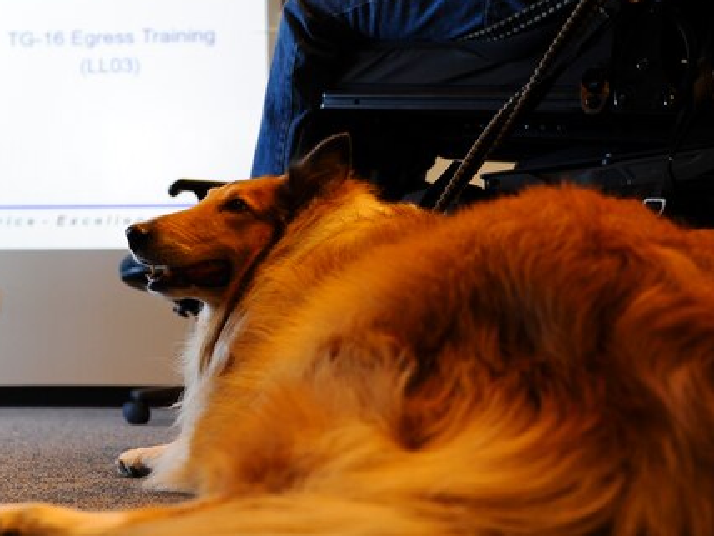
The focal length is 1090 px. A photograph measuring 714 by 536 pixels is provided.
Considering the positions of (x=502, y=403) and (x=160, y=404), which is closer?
(x=502, y=403)

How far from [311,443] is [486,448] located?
137 mm

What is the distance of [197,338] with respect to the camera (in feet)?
5.55

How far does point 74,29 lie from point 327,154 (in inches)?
138

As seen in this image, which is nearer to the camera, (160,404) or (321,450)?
(321,450)

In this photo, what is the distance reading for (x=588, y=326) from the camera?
850 mm

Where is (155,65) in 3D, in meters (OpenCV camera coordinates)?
(-0.89, -0.89, 4.74)

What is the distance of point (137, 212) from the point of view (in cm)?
473

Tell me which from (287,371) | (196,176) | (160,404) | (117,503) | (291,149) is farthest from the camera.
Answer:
(196,176)

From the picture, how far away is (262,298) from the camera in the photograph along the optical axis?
60.0 inches

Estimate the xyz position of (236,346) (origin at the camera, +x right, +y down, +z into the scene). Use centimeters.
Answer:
(-16, 11, 148)

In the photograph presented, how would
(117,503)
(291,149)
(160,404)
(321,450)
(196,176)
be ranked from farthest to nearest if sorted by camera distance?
(196,176) → (160,404) → (291,149) → (117,503) → (321,450)

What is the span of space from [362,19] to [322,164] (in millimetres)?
322

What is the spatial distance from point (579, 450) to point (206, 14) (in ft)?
13.8

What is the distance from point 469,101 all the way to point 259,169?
1.64ft

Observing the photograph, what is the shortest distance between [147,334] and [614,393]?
4.17 metres

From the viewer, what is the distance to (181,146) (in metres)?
4.74

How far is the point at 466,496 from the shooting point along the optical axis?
797 millimetres

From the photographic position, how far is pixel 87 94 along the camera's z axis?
15.6 ft

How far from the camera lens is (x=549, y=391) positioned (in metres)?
0.85

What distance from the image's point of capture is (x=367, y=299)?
1000 mm

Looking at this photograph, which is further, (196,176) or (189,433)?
(196,176)

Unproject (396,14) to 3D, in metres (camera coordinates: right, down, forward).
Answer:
(0.06, -0.40, 1.73)
